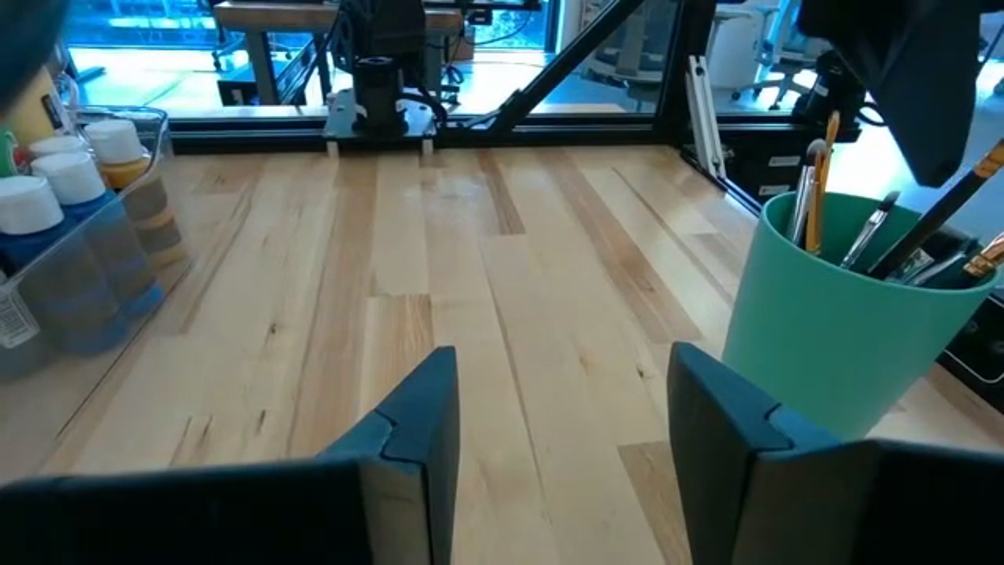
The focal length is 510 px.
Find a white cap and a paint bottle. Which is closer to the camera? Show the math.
White cap: pixel (29, 204), depth ≈ 25.2 cm
Paint bottle: pixel (88, 203), depth ≈ 28.4 cm
Compare the depths: 25.2 < 28.4
Answer: white cap
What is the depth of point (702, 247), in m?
0.437
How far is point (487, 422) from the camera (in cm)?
27.1
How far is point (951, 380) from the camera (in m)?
0.311
